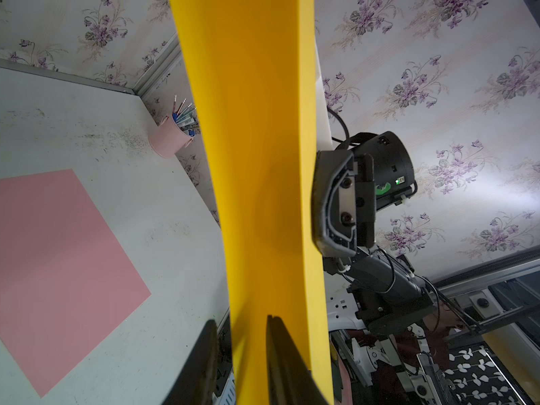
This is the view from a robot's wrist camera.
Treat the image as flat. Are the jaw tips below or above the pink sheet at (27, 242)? In the image, the jaw tips are below the pink sheet at (27, 242).
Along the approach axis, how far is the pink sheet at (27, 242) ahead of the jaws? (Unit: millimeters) The gripper's remaining advance to be level with the pink sheet at (27, 242) is 230 millimeters.
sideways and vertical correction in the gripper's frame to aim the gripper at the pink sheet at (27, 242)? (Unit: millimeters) Aligning the claw with the pink sheet at (27, 242) in gripper coordinates takes 345 millimeters left and 131 millimeters down.
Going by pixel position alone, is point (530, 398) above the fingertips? No.
